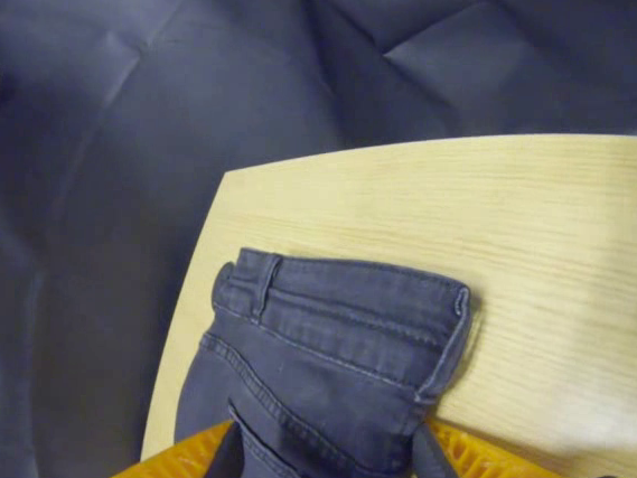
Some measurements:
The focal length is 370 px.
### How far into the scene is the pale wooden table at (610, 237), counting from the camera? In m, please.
Its depth is about 0.099 metres.

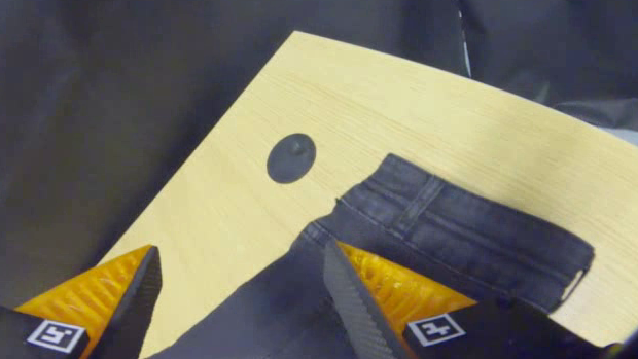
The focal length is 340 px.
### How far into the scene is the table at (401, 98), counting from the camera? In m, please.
Its depth is about 0.283 metres.

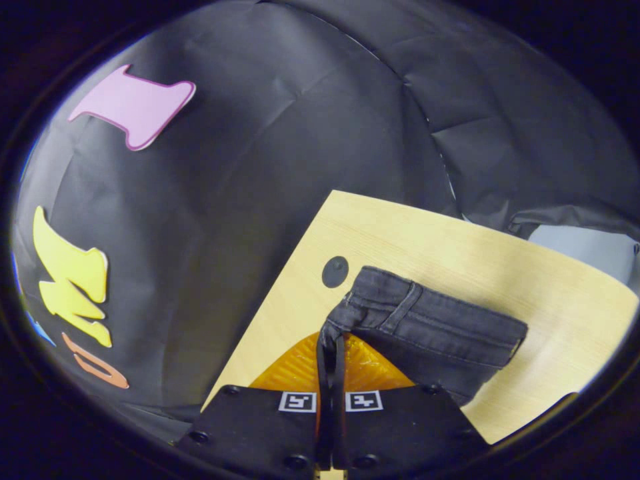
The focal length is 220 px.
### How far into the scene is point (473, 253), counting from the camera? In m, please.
Its depth is about 0.186 metres.

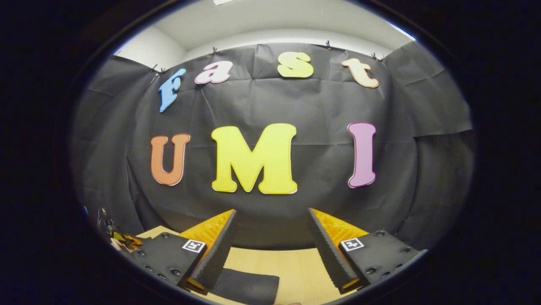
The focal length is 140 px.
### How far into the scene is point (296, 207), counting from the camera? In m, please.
Its depth is about 0.537 metres.

